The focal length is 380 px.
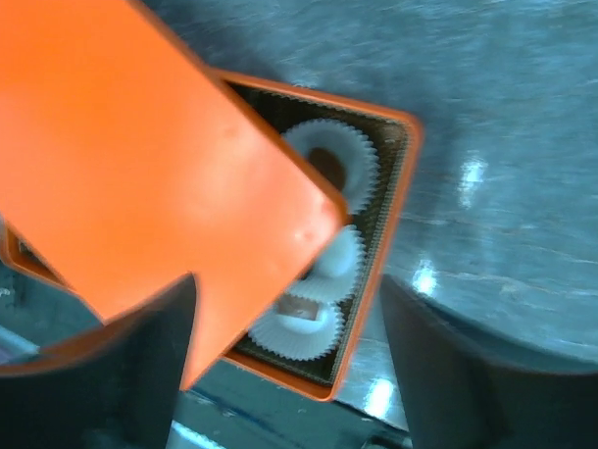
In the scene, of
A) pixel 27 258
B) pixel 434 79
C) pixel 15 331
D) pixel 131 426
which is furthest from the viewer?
pixel 15 331

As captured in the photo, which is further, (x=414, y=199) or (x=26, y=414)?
(x=414, y=199)

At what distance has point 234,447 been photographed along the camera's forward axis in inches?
15.30

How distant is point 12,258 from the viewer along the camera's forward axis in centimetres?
33.8

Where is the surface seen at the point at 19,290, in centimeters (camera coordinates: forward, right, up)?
(43.3, -32.4, -7.7)

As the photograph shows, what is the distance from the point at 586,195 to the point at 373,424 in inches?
9.47

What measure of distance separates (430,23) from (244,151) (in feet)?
0.462

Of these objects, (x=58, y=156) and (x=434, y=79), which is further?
(x=58, y=156)

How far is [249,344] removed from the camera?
11.87 inches

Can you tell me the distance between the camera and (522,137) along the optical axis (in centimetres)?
23.8

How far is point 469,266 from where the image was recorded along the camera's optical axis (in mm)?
269

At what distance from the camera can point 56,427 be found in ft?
0.203

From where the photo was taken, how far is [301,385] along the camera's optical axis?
0.906 ft

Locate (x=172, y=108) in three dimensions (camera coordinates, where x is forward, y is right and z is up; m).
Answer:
(0.227, -0.076, 0.069)

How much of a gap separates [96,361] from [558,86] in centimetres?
26.7

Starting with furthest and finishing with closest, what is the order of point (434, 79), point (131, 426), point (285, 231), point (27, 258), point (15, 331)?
point (15, 331), point (27, 258), point (434, 79), point (285, 231), point (131, 426)

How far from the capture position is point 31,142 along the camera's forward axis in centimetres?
27.1

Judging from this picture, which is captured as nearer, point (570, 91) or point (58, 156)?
point (570, 91)

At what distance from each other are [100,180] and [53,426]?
228 millimetres

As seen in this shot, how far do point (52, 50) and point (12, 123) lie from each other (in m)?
0.067

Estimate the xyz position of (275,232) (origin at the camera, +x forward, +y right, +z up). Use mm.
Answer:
(222, -13, -5)

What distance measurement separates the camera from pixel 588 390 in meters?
0.046

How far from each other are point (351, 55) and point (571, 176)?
0.517 feet
